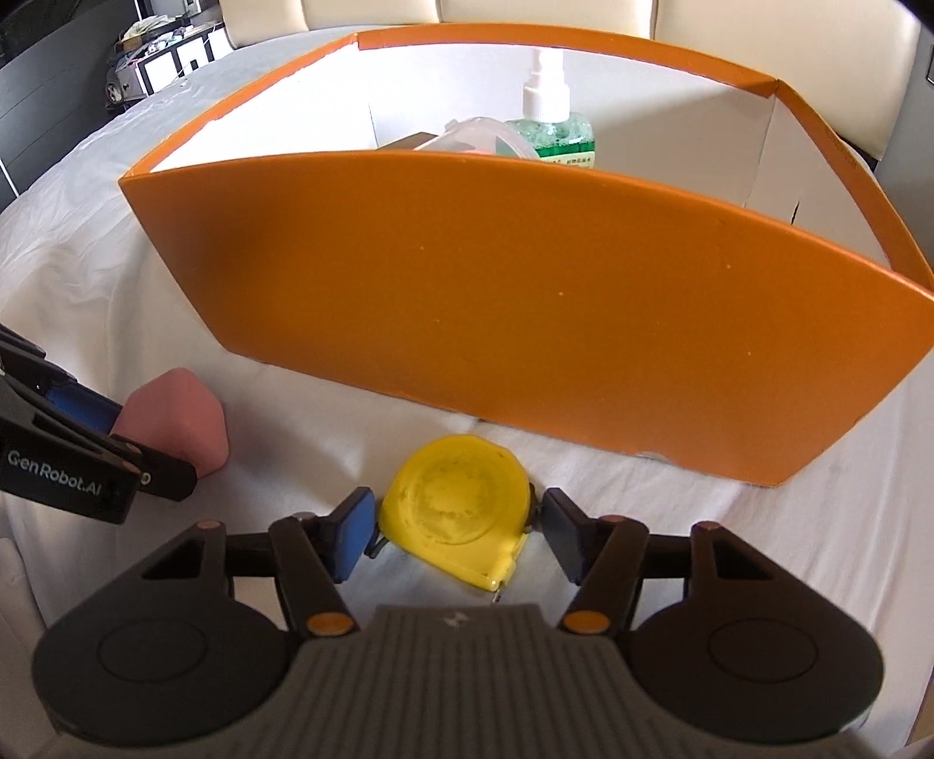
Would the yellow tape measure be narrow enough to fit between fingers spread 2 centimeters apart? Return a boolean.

False

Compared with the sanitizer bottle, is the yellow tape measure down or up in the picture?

down

